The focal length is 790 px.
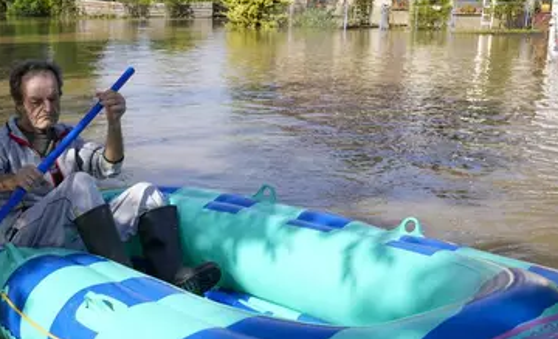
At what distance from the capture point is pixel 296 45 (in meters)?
17.8

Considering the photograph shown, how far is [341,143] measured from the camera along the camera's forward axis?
716cm

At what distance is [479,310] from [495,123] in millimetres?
6199

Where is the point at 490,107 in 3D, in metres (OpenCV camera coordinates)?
(2.38, -0.70, 9.20)

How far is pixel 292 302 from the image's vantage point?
129 inches

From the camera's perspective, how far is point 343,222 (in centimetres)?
336

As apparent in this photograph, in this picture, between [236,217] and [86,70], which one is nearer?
[236,217]

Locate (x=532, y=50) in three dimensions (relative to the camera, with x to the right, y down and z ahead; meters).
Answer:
(5.07, -2.40, 16.46)

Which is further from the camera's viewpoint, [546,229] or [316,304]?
[546,229]

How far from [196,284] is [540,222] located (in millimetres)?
2611

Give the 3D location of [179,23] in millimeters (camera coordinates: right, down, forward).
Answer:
(-3628, -5284, 28298)

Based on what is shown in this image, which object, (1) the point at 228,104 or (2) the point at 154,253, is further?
(1) the point at 228,104

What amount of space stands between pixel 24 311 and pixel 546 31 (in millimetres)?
21023

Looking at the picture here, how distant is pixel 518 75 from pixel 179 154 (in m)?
7.38

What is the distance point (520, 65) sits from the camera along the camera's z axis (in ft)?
44.6

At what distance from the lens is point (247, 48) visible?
1696 centimetres

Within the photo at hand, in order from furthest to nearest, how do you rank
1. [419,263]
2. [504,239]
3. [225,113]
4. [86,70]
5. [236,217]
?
[86,70] → [225,113] → [504,239] → [236,217] → [419,263]

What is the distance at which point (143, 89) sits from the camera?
1031cm

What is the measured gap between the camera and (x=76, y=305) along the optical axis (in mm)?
2591

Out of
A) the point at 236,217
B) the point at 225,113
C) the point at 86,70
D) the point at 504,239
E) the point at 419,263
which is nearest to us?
the point at 419,263

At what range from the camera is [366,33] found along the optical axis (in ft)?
73.3

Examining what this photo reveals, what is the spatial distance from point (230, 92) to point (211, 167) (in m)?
4.19

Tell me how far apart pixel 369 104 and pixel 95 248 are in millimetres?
6563
